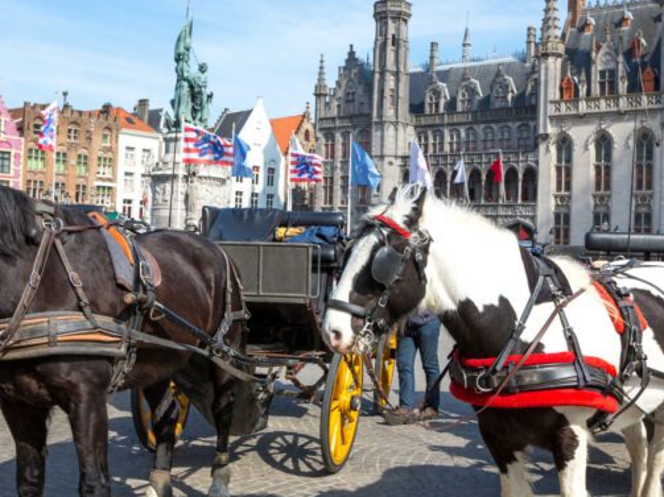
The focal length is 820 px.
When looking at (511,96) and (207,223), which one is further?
(511,96)

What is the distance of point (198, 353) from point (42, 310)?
51.8 inches

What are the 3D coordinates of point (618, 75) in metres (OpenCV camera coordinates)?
(16.06, -9.75, 47.06)

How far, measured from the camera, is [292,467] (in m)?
6.89

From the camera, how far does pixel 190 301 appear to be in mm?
5140

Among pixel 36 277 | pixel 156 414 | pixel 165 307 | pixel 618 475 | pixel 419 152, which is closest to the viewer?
pixel 36 277

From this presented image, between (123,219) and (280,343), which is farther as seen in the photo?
(280,343)

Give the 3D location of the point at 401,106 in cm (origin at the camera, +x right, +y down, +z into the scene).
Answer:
(483, -997, 5755)

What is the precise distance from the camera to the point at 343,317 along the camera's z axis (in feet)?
12.5

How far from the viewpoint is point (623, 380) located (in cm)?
443

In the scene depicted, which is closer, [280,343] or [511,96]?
[280,343]

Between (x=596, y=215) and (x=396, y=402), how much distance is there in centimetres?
4005

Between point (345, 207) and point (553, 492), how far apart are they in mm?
56185

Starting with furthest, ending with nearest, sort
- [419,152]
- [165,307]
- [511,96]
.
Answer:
[511,96] > [419,152] > [165,307]

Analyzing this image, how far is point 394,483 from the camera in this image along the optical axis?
21.2 feet

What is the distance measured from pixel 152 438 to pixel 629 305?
12.4 feet

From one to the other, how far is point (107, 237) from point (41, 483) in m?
1.34

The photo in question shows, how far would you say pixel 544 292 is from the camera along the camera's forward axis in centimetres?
426

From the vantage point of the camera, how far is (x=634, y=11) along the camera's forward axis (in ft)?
163

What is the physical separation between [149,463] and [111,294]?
3.05 metres

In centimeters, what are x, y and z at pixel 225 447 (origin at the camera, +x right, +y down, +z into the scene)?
(-75, 139, 574)

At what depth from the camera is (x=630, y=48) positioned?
48.1 metres

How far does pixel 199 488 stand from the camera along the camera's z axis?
6198 millimetres
